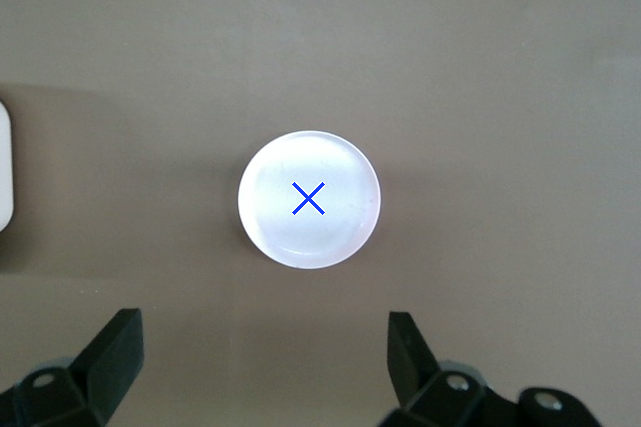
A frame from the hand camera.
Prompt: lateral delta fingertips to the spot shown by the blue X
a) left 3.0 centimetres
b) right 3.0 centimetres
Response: b

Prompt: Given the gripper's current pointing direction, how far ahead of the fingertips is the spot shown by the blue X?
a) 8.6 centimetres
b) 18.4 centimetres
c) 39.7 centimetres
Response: c

